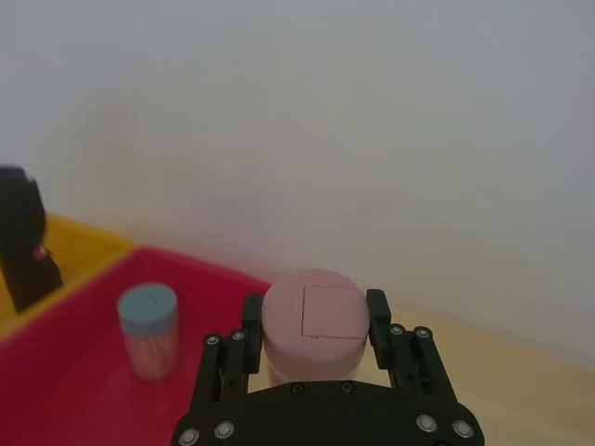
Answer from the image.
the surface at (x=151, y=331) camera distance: 31.5 centimeters.
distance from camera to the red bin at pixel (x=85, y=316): 35.9 centimeters.
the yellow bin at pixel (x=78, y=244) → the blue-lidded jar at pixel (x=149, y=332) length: 20.5 centimeters.
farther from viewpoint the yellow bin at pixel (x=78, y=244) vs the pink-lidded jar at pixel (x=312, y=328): The yellow bin.
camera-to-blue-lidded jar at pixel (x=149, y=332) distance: 31.4 centimeters.
